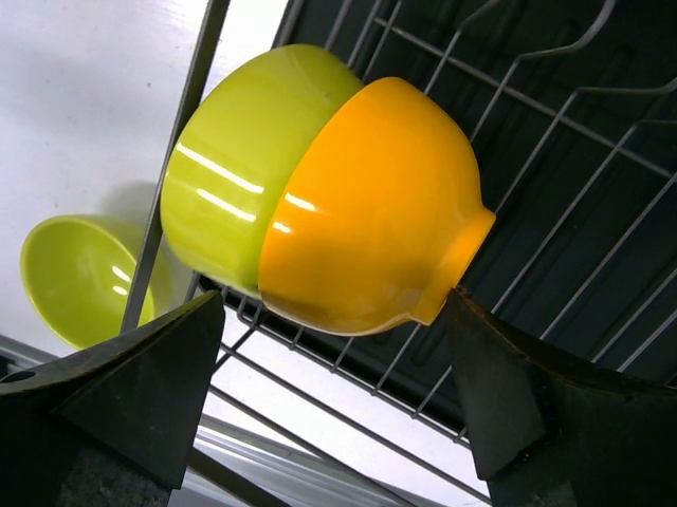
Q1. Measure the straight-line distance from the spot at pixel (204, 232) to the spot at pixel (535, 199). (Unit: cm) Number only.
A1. 18

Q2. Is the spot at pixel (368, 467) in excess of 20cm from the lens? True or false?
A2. true

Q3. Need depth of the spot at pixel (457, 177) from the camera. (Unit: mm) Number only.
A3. 143

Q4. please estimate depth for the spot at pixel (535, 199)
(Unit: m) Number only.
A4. 0.24

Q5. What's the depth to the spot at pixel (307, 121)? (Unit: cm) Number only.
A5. 14

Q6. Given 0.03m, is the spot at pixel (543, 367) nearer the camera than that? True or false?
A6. false

